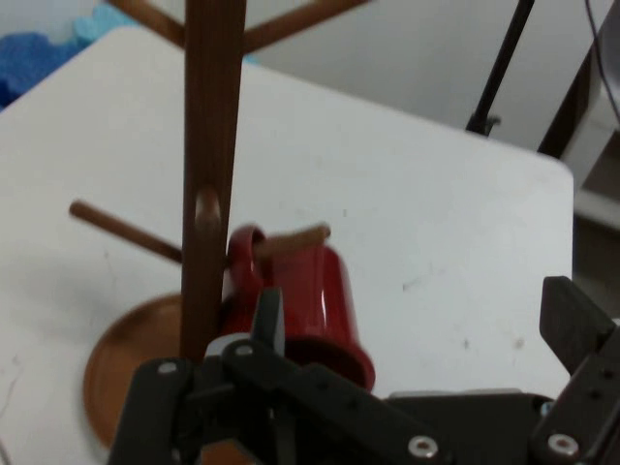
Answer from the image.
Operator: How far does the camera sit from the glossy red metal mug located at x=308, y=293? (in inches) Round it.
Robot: 13 in
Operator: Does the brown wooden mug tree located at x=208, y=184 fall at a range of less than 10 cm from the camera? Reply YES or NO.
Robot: NO
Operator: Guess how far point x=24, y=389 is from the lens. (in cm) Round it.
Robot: 40 cm
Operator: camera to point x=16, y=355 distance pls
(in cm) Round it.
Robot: 41 cm
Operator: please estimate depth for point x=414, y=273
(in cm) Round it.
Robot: 53 cm
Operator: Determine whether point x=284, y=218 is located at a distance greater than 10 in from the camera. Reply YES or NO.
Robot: YES
